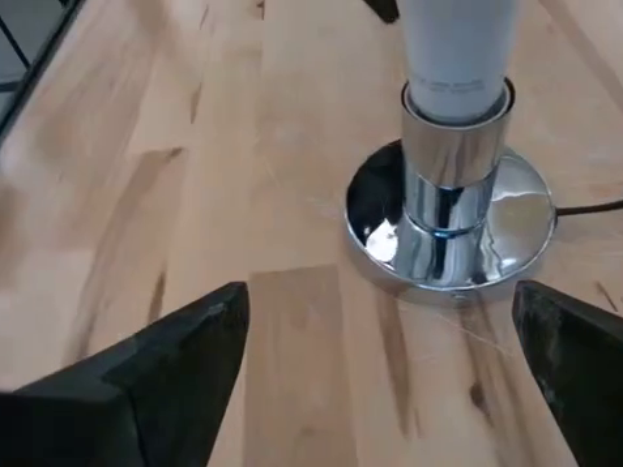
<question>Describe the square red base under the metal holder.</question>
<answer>The base isn't square or red; it is a round, mirror-like silver disc.</answer>
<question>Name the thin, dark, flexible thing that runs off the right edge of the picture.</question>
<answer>A black cable</answer>
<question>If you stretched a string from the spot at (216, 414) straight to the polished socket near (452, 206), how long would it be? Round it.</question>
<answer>13 cm.</answer>
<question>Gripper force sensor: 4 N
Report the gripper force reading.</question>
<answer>4 N</answer>
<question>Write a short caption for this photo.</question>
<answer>A white cylinder stands in a shiny metal holder on a wooden tabletop, between two dark gripper fingers.</answer>
